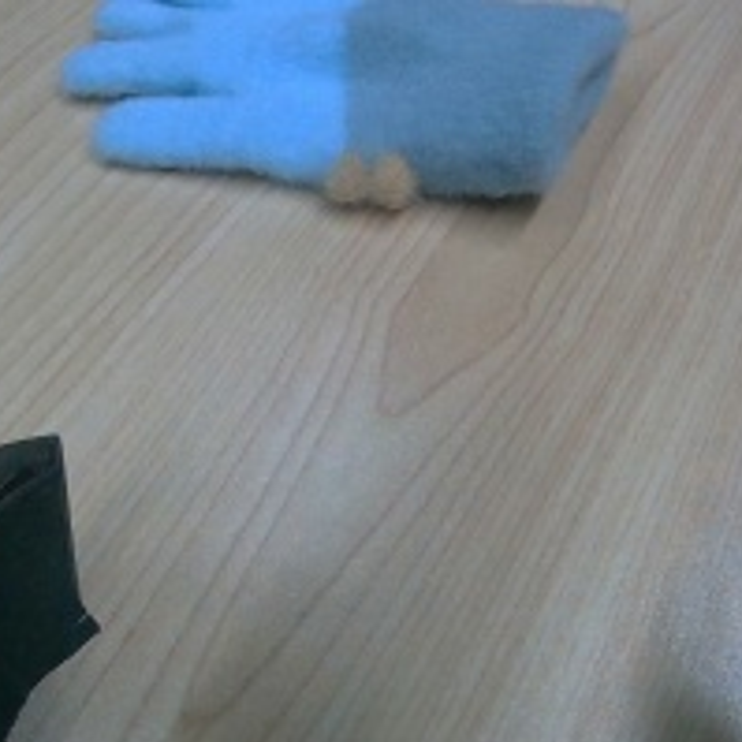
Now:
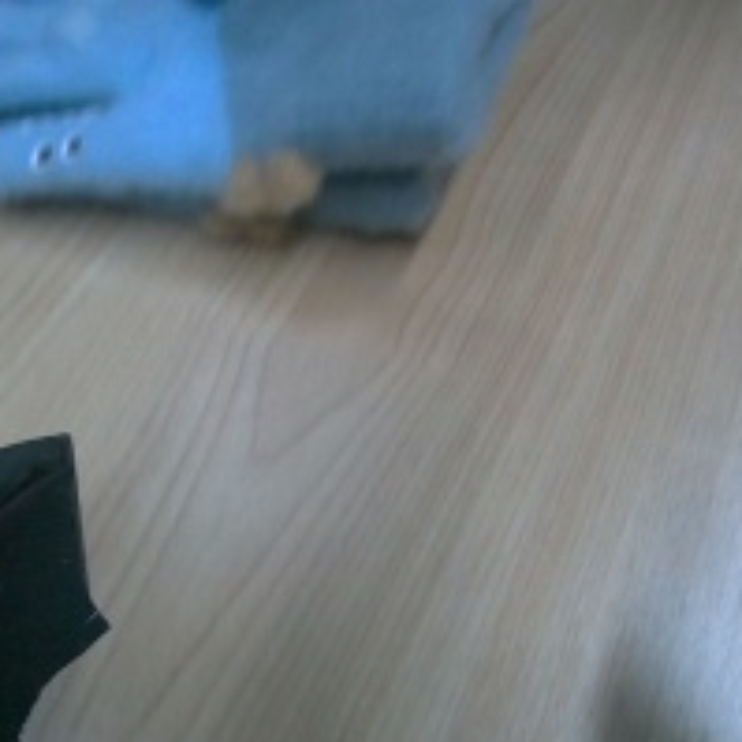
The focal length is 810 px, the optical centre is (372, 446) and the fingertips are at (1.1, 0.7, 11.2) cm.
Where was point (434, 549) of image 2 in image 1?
[568, 507]
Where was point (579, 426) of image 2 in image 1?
[715, 395]
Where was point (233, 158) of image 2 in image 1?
[343, 156]
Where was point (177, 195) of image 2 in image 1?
[290, 179]
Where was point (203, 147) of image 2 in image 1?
[318, 141]
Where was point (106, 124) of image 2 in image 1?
[231, 112]
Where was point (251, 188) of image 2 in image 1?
[358, 183]
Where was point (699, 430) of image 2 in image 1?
out of view
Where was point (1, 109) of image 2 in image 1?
[133, 90]
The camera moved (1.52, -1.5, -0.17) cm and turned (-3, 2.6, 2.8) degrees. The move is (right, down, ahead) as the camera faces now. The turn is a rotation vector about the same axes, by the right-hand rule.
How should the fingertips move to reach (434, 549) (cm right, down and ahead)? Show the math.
Same point in image 1: (568, 507)
Lens distortion: small
Corrected for the turn = (568, 507) rotated by (3, -2.6, -2.8) degrees = (531, 455)
Shift in x = 531 - 434 = 97 px
Pixels from centre = 531 - 372 = 159 px
Depth = (focal length * move right - pixels from centre * move ahead) / shift = (810 * 1.52 - 159 * (-0.17)) / 97 = (1231.2 - (-27.03)) / 97 = 1258.23 / 97 = 13.0 cm
Right of the camera = (x - centre x) * depth / focal length = (434 - 372) * 13.0 / 810 = 1.0 cm
Down from the camera = (y - centre y) * depth / focal length = (549 - 446) * 13.0 / 810 = 1.7 cm
From the fingertips = (right, down, depth) - fingertips = (1.0, 1.7, 13.0) - (1.1, 0.7, 11.2) = (-0.1, 1.0, 1.8) cm
Would the fingertips close on that exact spot? maybe
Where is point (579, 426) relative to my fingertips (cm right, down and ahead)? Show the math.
Same point in image 1: (715, 395)
Lens distortion: small
Corrected for the turn = (715, 395) rotated by (3, -2.6, -2.8) degrees = (670, 338)
Shift in x = 670 - 579 = 91 px
Pixels from centre = 670 - 372 = 298 px
Depth = (focal length * move right - pixels from centre * move ahead) / shift = (810 * 1.52 - 298 * (-0.17)) / 91 = (1231.2 - (-50.66)) / 91 = 1281.86 / 91 = 14.1 cm
Right of the camera = (x - centre x) * depth / focal length = (579 - 372) * 14.1 / 810 = 3.6 cm
Down from the camera = (y - centre y) * depth / focal length = (426 - 446) * 14.1 / 810 = -0.3 cm
From the fingertips = (right, down, depth) - fingertips = (3.6, -0.3, 14.1) - (1.1, 0.7, 11.2) = (2.5, -1.0, 2.9) cm
Would the fingertips close on that exact spot? no
